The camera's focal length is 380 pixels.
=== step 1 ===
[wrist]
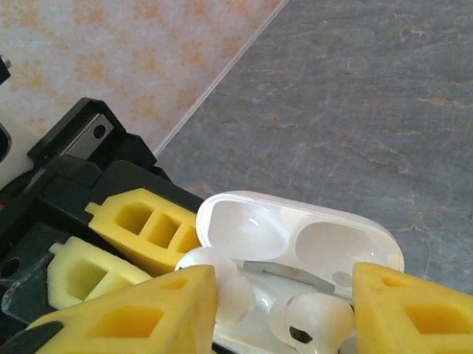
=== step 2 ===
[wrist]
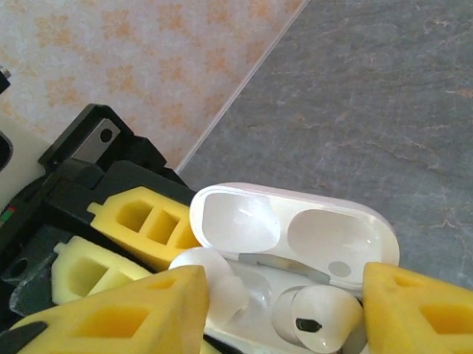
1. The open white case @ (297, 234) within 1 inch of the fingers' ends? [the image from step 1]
Yes
